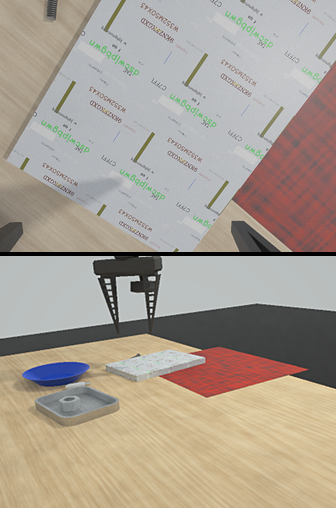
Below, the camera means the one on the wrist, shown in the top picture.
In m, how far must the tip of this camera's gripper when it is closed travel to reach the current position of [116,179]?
0.08

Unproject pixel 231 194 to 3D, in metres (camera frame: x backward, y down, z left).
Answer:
(-0.170, 0.045, -0.041)

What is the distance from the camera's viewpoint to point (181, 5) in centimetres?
15.0

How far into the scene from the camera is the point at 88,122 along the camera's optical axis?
0.16 m

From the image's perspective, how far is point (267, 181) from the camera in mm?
185

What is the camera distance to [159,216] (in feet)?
0.56

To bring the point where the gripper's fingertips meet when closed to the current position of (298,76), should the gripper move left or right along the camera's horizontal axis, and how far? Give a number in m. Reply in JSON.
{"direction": "right", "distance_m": 0.093}

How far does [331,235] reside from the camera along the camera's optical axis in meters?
0.19

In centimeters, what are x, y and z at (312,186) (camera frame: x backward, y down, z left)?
(-18.7, 4.3, -10.2)

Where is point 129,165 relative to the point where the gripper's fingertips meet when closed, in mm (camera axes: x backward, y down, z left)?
(-75, -10, 10)

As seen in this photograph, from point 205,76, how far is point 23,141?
0.12m

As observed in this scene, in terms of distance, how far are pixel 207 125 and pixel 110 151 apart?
0.208 feet

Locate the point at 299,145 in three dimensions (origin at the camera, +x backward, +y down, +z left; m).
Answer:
(-0.182, 0.013, -0.090)

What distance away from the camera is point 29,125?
0.15m

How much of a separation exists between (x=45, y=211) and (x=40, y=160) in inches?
1.75

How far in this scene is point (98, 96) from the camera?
0.15 metres

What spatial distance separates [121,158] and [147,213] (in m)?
0.04

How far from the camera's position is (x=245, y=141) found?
165 mm

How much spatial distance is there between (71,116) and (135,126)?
40mm

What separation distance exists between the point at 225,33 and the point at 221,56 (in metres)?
0.01

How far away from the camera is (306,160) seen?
0.604 feet
